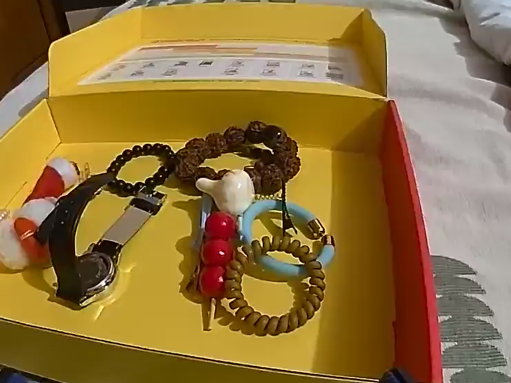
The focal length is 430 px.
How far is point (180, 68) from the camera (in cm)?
41.0
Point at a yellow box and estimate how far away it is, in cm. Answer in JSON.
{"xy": [338, 120], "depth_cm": 33.7}
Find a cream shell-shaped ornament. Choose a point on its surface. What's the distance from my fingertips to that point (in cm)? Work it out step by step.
Where the fingertips would meet: at (206, 371), depth: about 12.9 cm
Cream shell-shaped ornament: at (234, 191), depth: about 27.5 cm
Ahead = object depth - fingertip depth = 27.5 - 12.9 = 14.6 cm
Right of the fingertips: about 2.0 cm
Down from the fingertips: about -7.7 cm
Total distance = sqrt(ahead^2 + right^2 + down^2) = sqrt(14.6^2 + 2.0^2 + (-7.7)^2) = 16.6 cm
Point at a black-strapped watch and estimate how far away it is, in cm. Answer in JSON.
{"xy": [85, 275], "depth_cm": 26.3}
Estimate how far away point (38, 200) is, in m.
0.302
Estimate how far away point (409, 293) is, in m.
0.202
